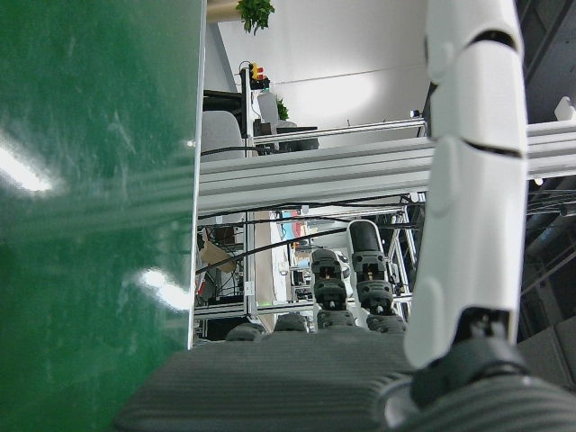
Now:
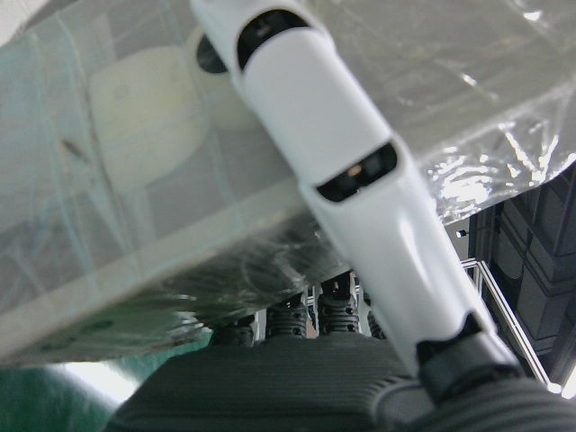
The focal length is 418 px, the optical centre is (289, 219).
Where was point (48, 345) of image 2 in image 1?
out of view
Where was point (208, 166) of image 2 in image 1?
out of view
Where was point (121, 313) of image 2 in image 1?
out of view
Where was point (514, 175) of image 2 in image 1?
out of view
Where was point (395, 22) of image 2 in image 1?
out of view
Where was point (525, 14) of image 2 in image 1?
out of view
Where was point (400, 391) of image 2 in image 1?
on the gripper
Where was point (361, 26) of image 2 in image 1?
out of view
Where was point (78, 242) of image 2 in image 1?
out of view
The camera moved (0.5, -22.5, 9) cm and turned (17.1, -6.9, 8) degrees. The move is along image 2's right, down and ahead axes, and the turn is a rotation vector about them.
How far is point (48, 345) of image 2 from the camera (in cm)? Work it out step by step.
Same point in image 1: out of view, so can't triangulate
Estimated depth ~ 11.2 cm
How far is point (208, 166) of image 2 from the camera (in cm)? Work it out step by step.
Same point in image 1: out of view, so can't triangulate
Estimated depth ~ 10.1 cm
